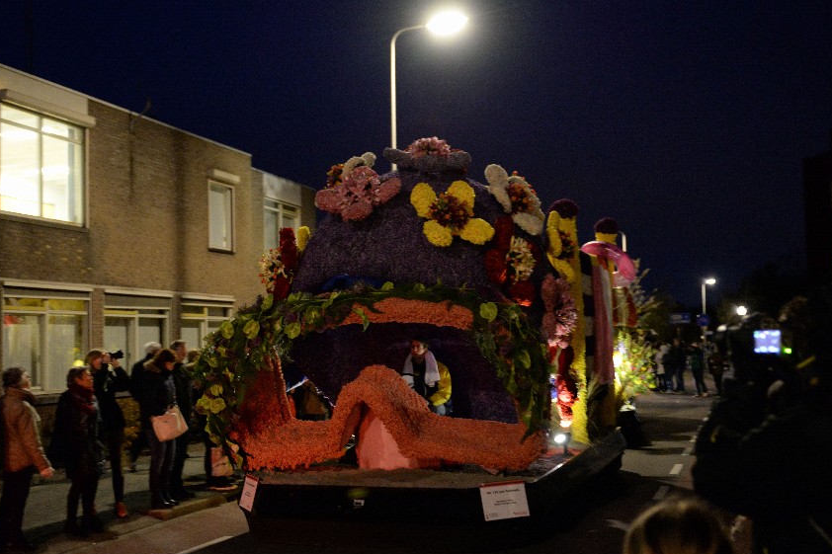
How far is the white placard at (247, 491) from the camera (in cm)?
734.8
